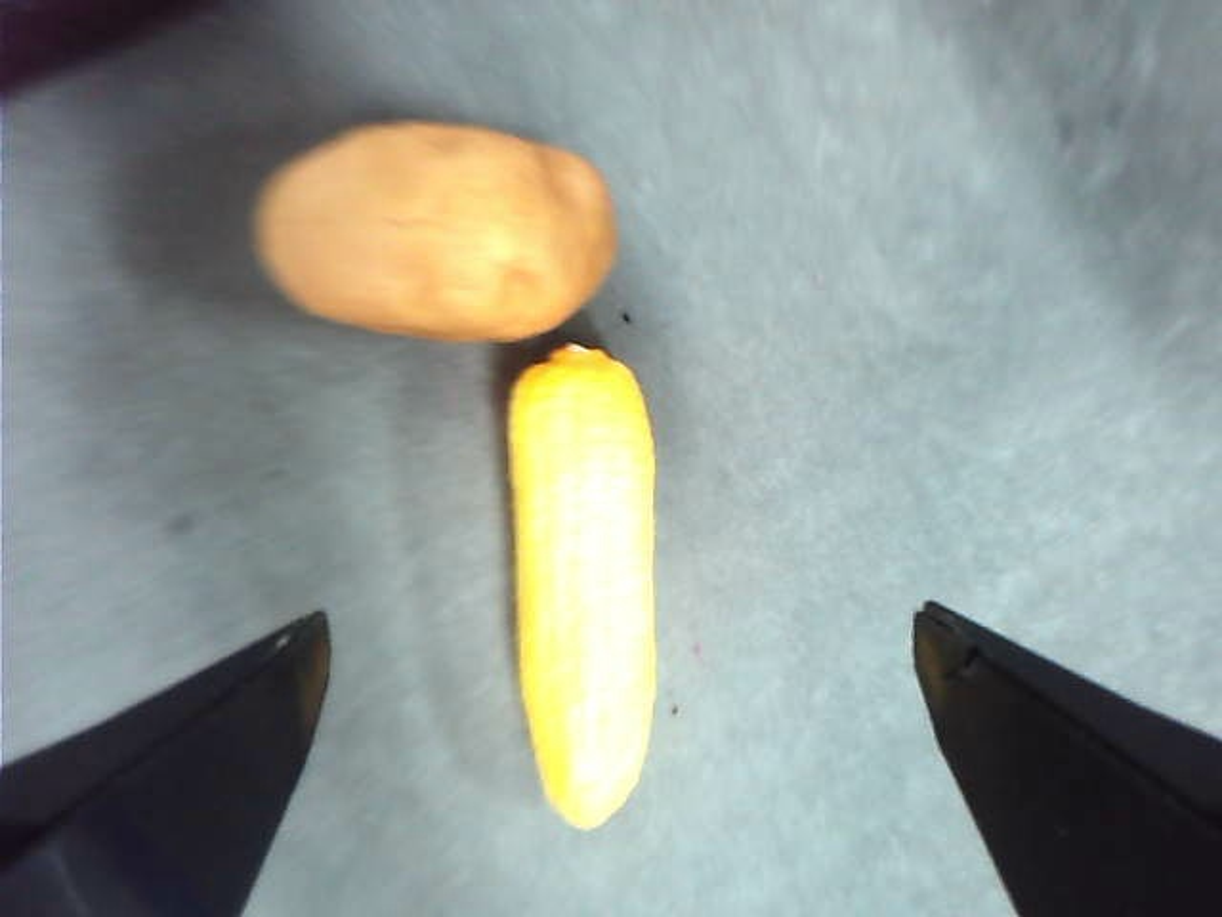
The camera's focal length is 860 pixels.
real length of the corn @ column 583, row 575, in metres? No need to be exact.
Around 0.14 metres long.
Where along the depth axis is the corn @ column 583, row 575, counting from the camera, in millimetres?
239 millimetres or so.
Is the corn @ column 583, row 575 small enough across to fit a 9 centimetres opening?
Yes
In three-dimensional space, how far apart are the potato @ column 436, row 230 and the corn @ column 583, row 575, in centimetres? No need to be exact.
Around 10 centimetres, point to point.
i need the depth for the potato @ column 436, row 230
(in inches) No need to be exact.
The potato @ column 436, row 230 sits about 9 inches away.
